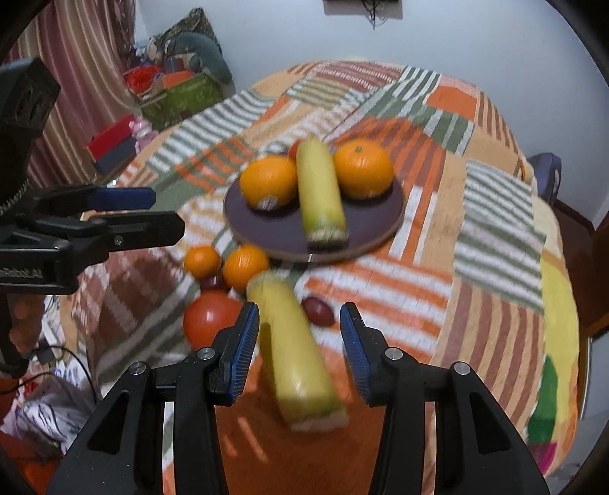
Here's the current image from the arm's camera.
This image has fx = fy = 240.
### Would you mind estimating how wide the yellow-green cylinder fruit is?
35 mm.

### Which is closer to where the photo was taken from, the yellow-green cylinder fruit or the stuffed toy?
The yellow-green cylinder fruit.

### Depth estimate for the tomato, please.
133 mm.

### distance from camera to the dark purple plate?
198 mm.

